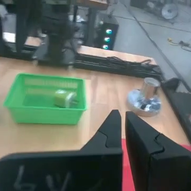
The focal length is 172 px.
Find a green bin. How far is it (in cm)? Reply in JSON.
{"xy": [46, 99], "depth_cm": 41.8}
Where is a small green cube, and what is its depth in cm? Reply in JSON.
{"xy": [65, 98], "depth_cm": 38.9}
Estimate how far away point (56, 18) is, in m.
0.47
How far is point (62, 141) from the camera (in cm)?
33.8
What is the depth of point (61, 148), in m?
0.33
